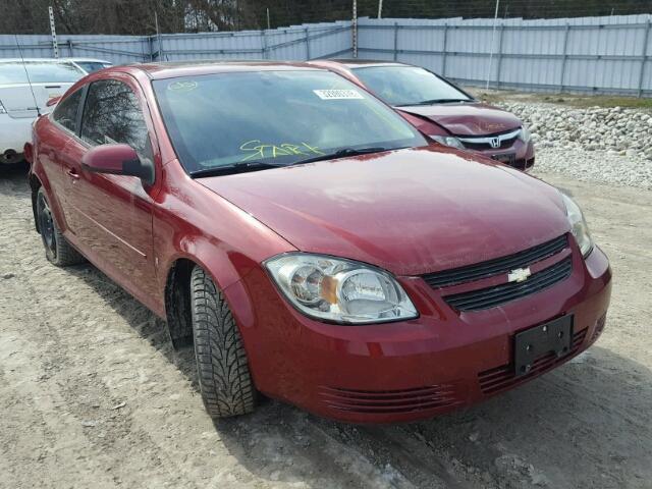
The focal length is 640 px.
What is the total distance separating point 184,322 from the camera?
3145 millimetres

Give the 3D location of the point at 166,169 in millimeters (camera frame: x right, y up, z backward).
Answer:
(-767, 360, -3072)

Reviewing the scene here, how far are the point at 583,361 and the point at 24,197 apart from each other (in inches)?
249

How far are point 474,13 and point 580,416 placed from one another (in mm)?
28298

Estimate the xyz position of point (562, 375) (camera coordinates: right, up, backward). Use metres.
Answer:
(1.21, -0.67, -3.25)

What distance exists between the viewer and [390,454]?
261 cm

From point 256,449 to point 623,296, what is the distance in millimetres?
2780

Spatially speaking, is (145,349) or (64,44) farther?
(64,44)

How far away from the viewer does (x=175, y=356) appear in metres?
3.54

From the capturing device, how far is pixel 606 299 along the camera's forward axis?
9.20 ft

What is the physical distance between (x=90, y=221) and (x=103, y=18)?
2406cm

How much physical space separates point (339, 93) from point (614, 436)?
2389mm

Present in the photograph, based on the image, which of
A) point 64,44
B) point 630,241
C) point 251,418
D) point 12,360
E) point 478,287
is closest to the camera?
point 478,287

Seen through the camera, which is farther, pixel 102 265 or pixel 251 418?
pixel 102 265

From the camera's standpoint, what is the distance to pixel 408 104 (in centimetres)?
740

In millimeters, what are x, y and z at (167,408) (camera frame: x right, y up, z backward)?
(-752, -776, -3029)

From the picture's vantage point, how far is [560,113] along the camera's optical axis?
42.3ft

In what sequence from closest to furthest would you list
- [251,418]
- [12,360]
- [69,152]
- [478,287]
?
[478,287] < [251,418] < [12,360] < [69,152]

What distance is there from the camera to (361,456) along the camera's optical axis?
2.60 m

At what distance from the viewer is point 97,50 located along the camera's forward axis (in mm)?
19000

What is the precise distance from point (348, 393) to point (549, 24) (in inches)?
704

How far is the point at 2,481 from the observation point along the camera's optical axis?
2.55 metres

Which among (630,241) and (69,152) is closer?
(69,152)
